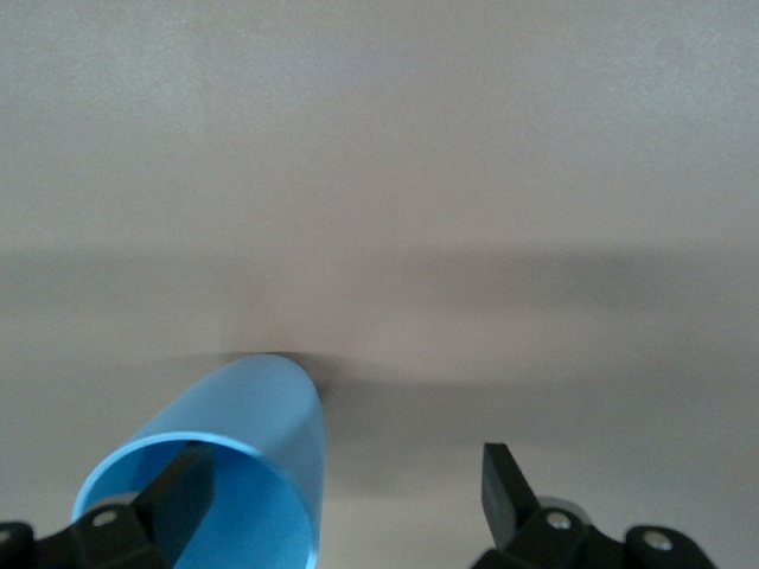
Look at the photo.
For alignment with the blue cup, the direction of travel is left.
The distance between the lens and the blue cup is 177 mm.
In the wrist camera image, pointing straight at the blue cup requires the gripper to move up.
